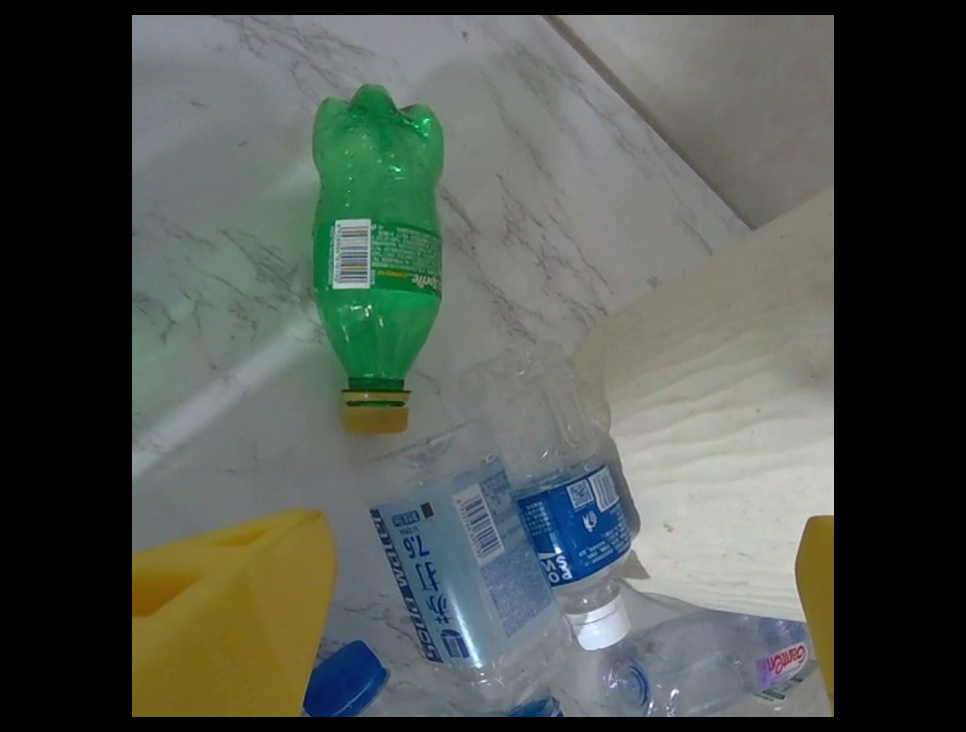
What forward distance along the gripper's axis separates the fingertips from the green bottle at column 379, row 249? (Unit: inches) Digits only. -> 6.9
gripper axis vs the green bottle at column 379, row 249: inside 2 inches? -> no
